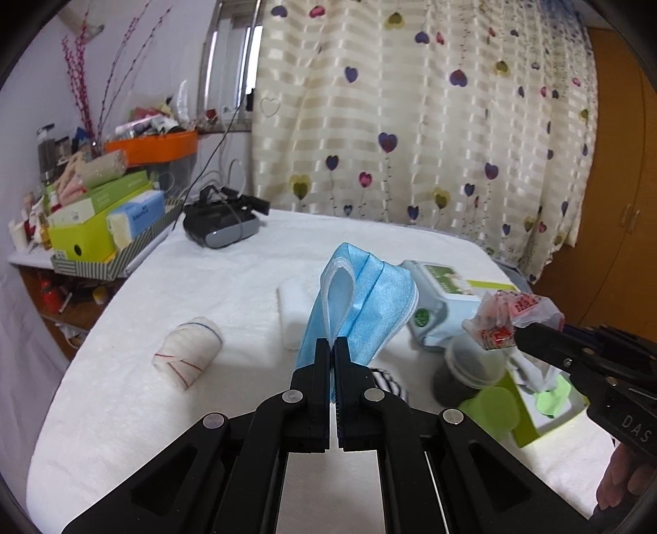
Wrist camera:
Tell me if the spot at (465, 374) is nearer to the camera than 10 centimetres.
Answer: No
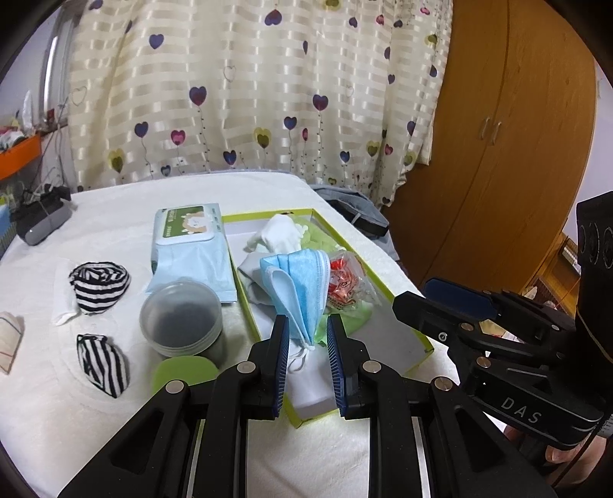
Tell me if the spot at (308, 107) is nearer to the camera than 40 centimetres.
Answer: No
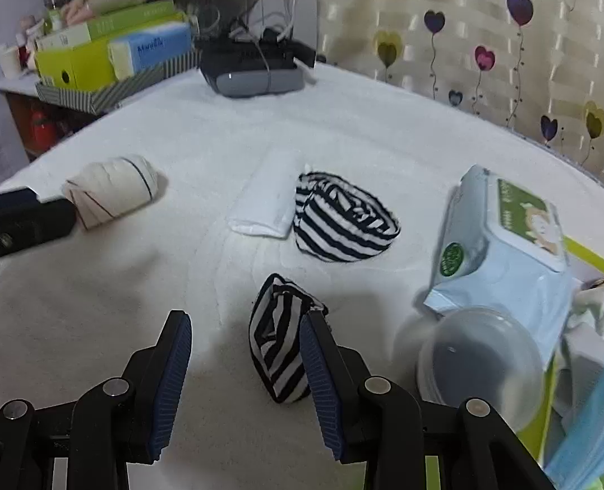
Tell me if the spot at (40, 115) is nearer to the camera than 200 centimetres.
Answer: Yes
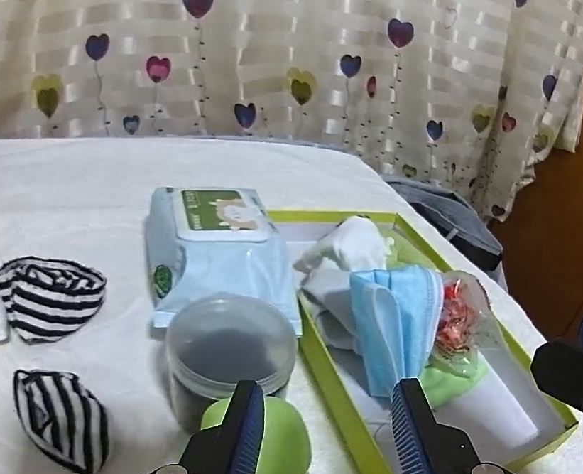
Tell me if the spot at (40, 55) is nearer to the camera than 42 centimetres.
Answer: No
